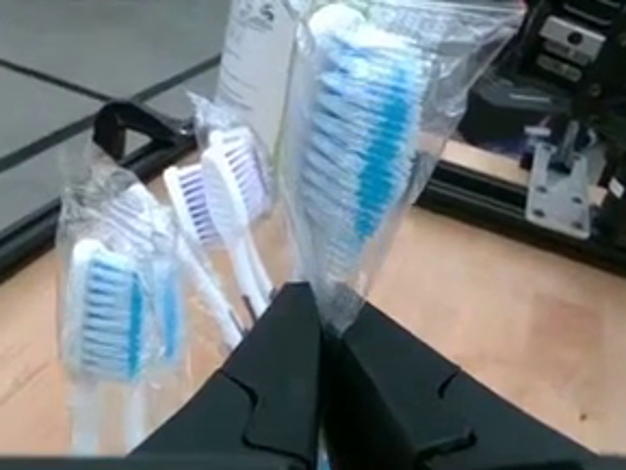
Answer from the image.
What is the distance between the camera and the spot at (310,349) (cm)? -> The distance between the lens and the spot at (310,349) is 8.2cm.
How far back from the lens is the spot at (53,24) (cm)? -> The spot at (53,24) appears at a camera distance of 337.1cm.
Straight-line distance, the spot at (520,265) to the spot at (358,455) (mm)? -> A straight line from the spot at (520,265) to the spot at (358,455) would be 497mm long.
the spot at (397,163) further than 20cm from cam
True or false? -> false
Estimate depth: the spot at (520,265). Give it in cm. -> The spot at (520,265) has a depth from the camera of 55.4cm.
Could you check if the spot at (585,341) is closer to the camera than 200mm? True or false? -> false
